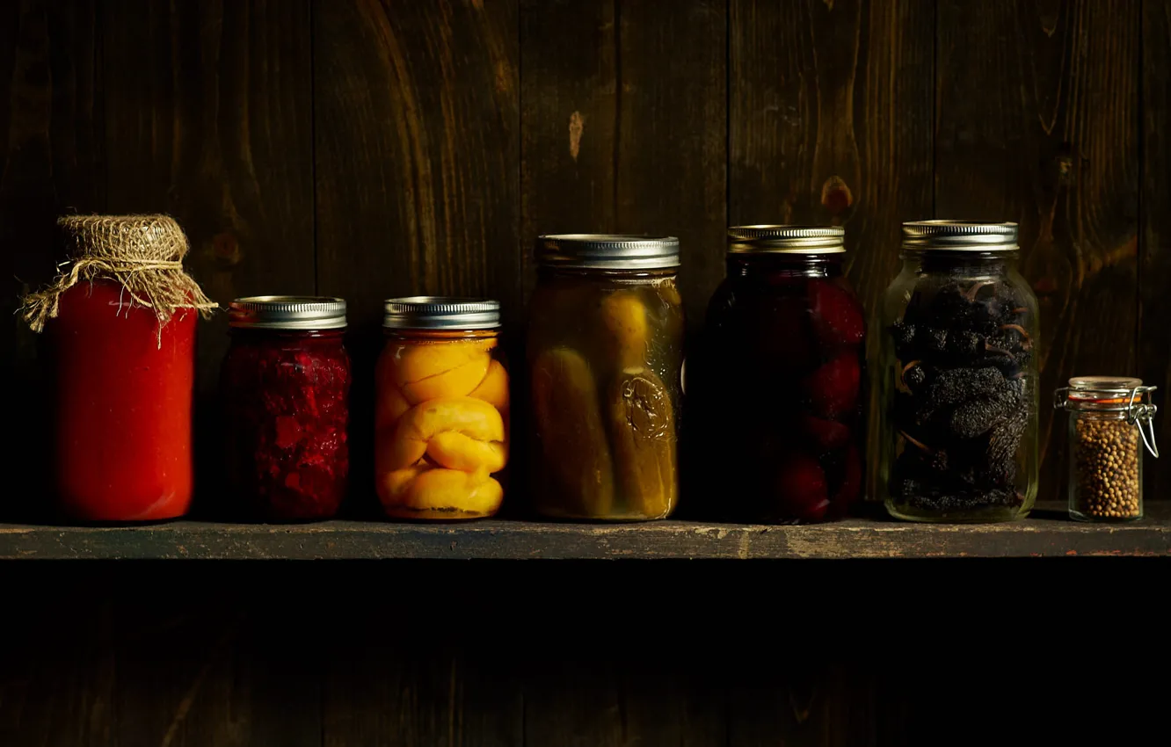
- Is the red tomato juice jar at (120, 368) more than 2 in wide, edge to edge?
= Yep.
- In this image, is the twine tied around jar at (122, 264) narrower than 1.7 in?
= Nope.
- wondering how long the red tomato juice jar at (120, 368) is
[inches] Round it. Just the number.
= 7
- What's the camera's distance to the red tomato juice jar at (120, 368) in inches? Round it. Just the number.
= 42
